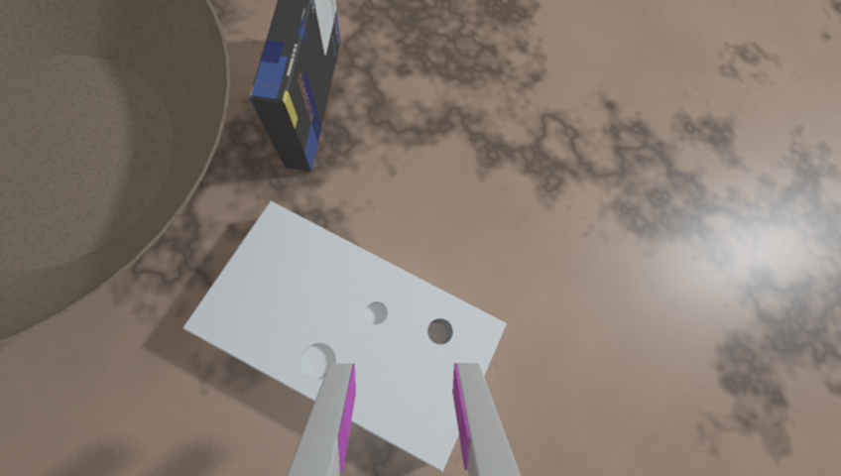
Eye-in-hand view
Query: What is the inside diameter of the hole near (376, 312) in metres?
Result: 0.01
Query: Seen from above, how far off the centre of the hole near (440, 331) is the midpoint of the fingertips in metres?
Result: 0.02
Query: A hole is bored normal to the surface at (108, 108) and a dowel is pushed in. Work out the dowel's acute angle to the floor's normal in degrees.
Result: 0
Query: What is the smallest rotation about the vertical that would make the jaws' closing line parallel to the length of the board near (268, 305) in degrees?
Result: 27
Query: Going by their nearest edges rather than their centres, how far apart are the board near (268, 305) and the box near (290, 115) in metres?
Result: 0.02
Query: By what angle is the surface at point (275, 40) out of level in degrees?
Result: 0
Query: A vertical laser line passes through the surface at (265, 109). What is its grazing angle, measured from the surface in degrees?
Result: 0
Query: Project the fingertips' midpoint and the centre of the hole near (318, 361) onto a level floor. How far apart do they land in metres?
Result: 0.03
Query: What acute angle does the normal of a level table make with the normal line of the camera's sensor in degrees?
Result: 18
